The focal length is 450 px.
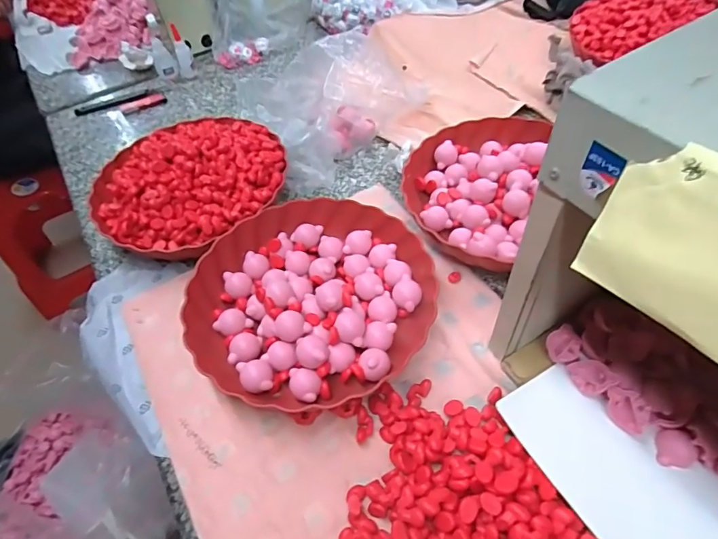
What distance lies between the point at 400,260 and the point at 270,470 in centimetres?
24.4

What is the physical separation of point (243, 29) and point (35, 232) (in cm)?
111.2

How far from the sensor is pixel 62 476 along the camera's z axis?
0.948 metres

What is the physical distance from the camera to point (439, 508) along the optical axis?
0.332 metres

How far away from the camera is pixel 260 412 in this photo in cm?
41.1

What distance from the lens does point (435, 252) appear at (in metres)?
0.507

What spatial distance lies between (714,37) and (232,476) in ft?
1.451

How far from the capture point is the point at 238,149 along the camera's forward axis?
0.559 metres

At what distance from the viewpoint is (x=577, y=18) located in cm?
72.0

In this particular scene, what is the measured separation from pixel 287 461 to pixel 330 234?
0.818 ft

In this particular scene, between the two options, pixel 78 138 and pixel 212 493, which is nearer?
pixel 212 493

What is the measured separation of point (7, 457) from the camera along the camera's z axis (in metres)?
1.009

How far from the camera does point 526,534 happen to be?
0.309m

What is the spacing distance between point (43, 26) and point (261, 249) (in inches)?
33.38

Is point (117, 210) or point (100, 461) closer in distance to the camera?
point (117, 210)

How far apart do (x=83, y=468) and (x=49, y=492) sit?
125 mm

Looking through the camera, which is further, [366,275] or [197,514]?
[366,275]

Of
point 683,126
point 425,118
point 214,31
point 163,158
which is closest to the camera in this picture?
point 683,126

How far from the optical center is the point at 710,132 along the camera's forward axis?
0.191 meters

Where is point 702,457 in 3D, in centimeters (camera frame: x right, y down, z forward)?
(26.0, 14.2, 33.9)

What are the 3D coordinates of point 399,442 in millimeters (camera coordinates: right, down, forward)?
(34, 146, 378)

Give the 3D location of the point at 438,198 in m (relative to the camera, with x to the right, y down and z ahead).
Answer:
(0.094, -0.084, 0.527)

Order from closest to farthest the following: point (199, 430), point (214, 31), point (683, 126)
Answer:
point (683, 126) → point (199, 430) → point (214, 31)
